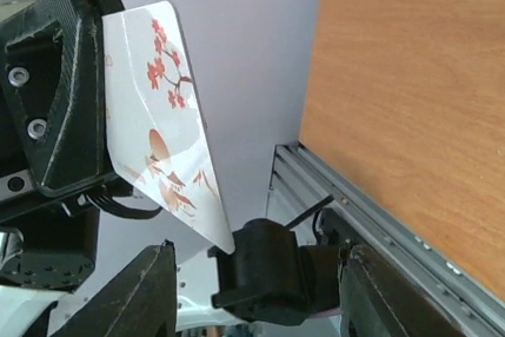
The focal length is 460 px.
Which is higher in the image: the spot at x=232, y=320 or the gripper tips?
the gripper tips
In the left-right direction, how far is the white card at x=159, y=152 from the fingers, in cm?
left: 2.6
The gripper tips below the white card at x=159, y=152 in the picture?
yes
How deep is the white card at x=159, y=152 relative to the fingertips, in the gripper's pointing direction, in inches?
1.4
